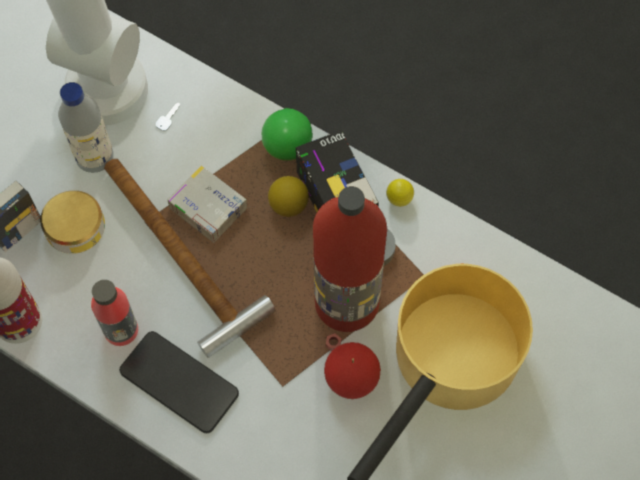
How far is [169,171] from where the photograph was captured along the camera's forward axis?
1694 millimetres

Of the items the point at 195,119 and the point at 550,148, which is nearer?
the point at 195,119

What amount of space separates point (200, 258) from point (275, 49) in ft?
4.044

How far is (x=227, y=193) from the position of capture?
5.396 feet

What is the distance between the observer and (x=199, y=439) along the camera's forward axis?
152.8cm

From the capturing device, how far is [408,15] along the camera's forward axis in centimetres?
281.0

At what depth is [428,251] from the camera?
5.376 ft

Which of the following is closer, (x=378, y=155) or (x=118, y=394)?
(x=118, y=394)

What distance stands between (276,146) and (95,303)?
34.6cm

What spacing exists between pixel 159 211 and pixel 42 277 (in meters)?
0.185

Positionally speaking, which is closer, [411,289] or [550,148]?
[411,289]

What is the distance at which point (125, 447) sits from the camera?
237.2 cm

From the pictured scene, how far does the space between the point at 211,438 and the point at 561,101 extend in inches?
58.41

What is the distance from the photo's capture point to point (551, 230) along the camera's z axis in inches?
101.19

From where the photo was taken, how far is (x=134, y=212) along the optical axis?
1666mm

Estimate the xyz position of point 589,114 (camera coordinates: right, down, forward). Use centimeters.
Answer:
(61.4, -28.6, 269.3)

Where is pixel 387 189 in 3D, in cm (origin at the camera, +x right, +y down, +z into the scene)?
(9.4, -7.0, 164.8)
